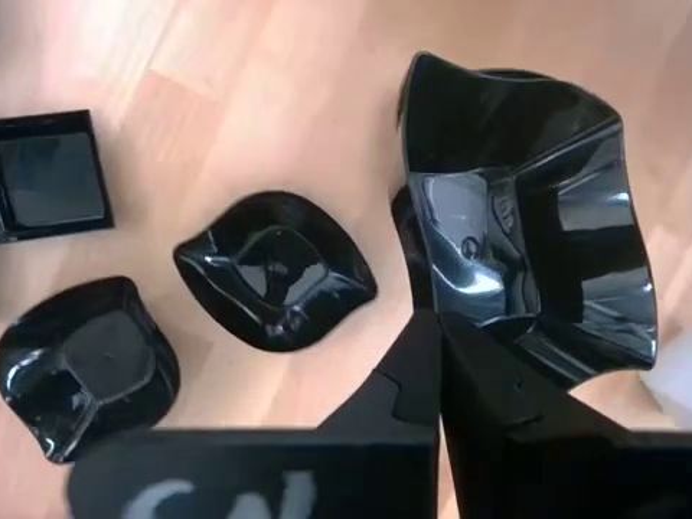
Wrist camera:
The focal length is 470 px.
Is the spot at pixel (65, 214) more distant from the camera than 40 cm? (Y/N)
=> N
Is the spot at pixel (421, 36) more distant from the camera than 60 cm? (Y/N)
=> N
Is the spot at pixel (483, 428) more distant from the camera than 3 cm? (Y/N)
=> Y
Is the spot at pixel (46, 29) more distant from the camera than 59 cm? (Y/N)
=> N
Is the spot at pixel (319, 104) more distant from the camera than 13 cm? (Y/N)
=> Y
Is the spot at pixel (549, 143) more distant from the camera than 10 cm? (Y/N)
=> Y
